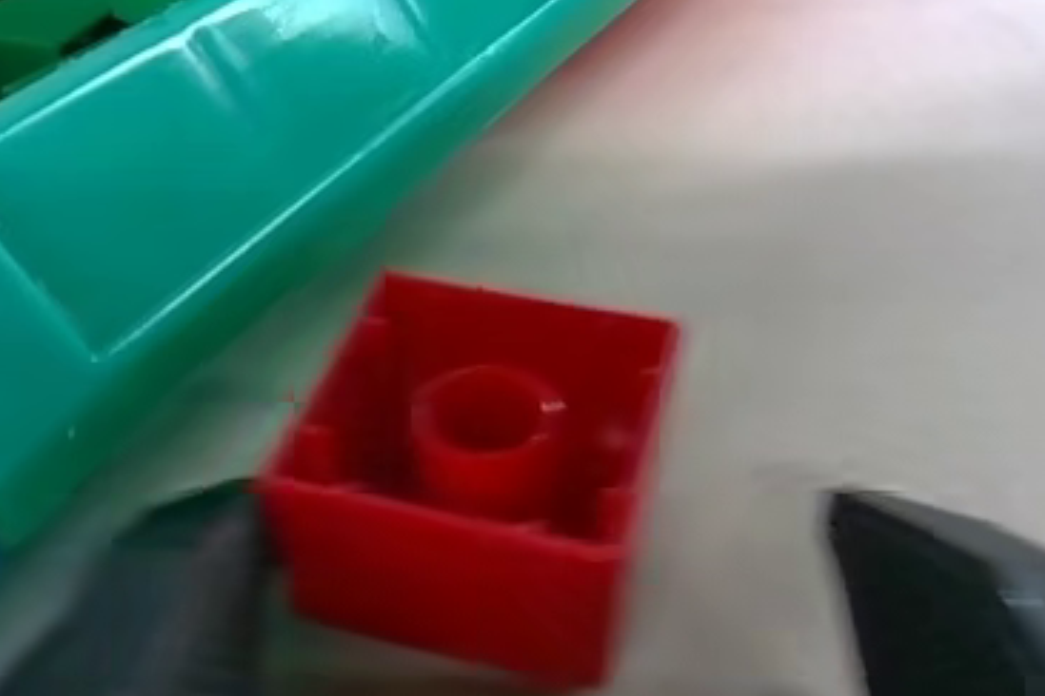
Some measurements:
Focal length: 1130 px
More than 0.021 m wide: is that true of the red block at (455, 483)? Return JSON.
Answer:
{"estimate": true}
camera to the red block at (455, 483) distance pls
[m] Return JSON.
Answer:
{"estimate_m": 0.102}
